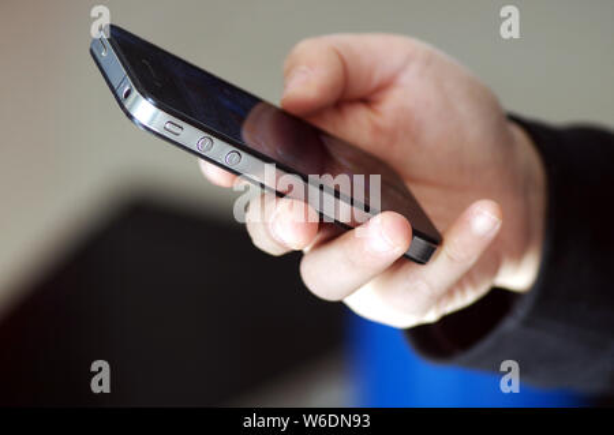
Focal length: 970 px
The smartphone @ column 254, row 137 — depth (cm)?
26.1 centimeters, roughly.
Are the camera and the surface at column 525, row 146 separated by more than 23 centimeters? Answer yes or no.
Yes.
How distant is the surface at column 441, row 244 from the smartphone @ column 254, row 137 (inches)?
About 2.4 inches apart.
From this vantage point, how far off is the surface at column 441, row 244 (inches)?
That's 10.8 inches.
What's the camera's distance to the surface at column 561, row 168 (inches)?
Its depth is about 13.8 inches.
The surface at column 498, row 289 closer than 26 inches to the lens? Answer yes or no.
Yes.
